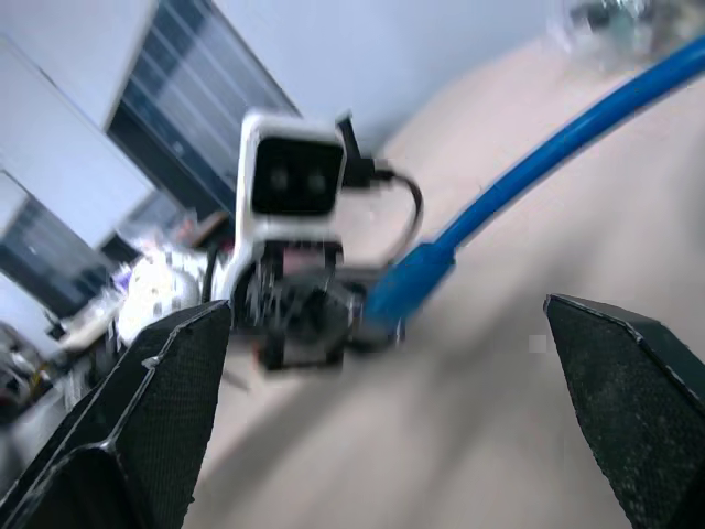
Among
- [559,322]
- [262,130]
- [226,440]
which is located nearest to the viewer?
[559,322]

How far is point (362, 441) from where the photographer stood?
0.838ft

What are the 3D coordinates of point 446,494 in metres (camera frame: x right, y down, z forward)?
(0.045, 0.103, 0.192)

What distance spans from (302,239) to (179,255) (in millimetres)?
122

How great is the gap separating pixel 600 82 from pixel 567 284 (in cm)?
27.6

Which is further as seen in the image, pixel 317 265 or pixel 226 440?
pixel 226 440

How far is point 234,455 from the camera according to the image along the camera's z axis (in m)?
0.341

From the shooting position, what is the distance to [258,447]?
0.327 metres

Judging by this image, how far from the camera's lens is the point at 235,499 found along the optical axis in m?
0.298

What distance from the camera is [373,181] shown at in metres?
0.228

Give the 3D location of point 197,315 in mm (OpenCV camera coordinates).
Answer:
(-29, 10, 85)

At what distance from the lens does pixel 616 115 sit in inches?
4.02

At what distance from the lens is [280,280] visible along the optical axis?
0.638 feet

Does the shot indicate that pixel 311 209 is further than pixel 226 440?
No

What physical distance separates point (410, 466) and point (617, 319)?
0.170 metres

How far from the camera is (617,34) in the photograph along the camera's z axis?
38.0cm

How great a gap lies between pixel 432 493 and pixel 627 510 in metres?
0.142

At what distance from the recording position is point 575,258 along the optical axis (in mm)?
249

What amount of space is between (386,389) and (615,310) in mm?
210

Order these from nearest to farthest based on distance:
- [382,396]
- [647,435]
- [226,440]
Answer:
1. [647,435]
2. [382,396]
3. [226,440]

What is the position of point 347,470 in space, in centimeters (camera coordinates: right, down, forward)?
(0.1, 11.7, 24.7)

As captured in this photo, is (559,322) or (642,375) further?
(559,322)

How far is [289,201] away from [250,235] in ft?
0.084
